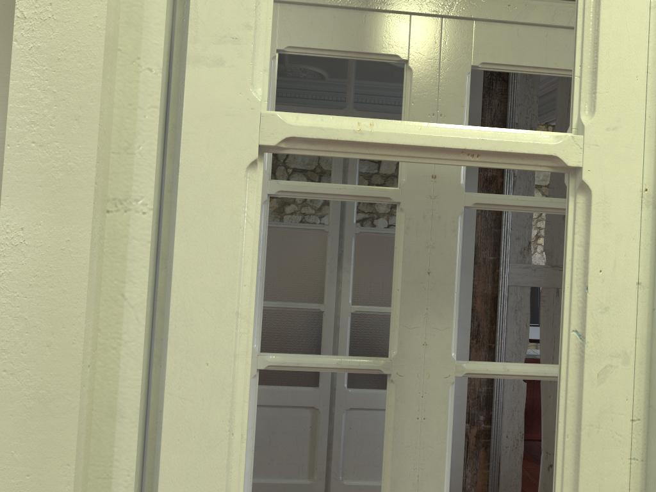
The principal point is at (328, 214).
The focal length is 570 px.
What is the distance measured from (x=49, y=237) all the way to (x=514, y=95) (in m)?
2.90

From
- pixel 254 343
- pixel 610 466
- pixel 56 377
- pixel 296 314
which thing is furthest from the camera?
pixel 296 314

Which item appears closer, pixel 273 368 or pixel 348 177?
pixel 273 368

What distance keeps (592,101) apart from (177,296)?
0.48 meters

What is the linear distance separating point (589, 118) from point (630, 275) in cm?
17

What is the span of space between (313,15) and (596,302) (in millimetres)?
1083

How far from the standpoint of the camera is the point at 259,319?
142cm

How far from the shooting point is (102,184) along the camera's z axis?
538 millimetres

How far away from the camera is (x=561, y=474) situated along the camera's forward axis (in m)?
0.60

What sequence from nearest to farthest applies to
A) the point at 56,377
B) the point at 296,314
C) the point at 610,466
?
1. the point at 56,377
2. the point at 610,466
3. the point at 296,314

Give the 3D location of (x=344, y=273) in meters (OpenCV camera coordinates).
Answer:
(0.08, 0.31, 2.95)

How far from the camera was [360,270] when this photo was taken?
2.97m

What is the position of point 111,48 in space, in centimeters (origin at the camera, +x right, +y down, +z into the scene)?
(-21, -16, 54)

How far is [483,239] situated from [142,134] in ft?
8.78

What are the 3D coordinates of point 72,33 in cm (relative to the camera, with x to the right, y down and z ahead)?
(-23, -17, 52)

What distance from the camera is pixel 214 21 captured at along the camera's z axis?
568 millimetres

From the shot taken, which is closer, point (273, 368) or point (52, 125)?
point (52, 125)

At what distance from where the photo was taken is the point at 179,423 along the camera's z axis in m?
0.56

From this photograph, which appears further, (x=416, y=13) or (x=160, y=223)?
(x=416, y=13)

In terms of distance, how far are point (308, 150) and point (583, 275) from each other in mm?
318

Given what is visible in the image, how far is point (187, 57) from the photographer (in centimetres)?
57

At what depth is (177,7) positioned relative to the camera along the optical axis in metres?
0.59

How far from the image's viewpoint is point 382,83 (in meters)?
3.00
